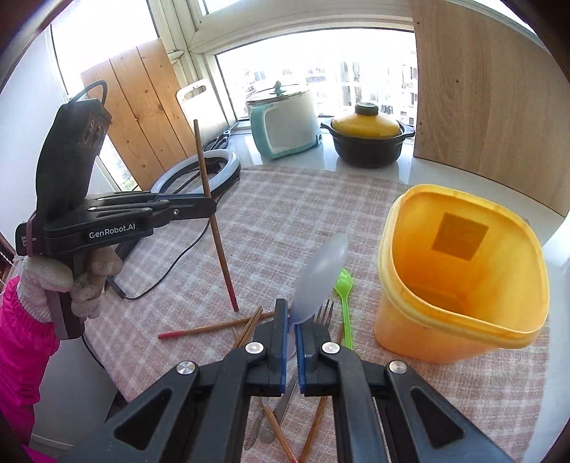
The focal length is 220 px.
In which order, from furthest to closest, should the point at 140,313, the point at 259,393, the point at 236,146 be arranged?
the point at 236,146 → the point at 140,313 → the point at 259,393

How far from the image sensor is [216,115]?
633 millimetres

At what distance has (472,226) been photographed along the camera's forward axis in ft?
0.480

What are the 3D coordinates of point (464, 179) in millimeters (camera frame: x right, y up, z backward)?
(389, 149, -345)

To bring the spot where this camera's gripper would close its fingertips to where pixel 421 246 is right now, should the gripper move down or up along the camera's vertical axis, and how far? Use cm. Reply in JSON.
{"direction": "up", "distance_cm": 3.8}

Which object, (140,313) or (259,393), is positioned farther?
(140,313)

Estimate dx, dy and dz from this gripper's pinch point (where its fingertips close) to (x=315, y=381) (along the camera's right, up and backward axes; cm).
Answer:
(0.9, -1.0, 6.3)

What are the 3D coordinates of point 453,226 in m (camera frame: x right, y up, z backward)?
(0.154, 0.019, -0.159)

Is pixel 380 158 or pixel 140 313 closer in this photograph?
pixel 140 313

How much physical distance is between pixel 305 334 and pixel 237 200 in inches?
14.56

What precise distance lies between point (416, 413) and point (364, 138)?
40.4cm

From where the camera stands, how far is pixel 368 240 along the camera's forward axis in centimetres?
29.9

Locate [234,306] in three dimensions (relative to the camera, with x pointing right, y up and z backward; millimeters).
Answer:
(-66, -74, -265)

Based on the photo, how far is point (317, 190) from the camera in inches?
15.35

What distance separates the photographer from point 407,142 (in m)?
0.461

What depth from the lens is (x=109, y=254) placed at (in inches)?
5.45

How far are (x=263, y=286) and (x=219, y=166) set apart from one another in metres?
0.371

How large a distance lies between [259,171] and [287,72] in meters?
0.362

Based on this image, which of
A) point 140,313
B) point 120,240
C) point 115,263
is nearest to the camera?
point 120,240

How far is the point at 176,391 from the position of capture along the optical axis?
0.050 metres

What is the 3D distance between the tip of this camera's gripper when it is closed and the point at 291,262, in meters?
0.174

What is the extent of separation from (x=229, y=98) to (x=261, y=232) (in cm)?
60.2

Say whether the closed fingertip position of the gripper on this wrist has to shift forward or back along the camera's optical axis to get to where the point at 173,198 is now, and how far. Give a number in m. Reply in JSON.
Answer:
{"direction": "forward", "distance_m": 0.023}

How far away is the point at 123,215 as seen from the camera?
104 millimetres

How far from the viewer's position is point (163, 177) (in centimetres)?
52.1

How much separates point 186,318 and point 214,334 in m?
0.055

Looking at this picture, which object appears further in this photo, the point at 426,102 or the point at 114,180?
the point at 114,180
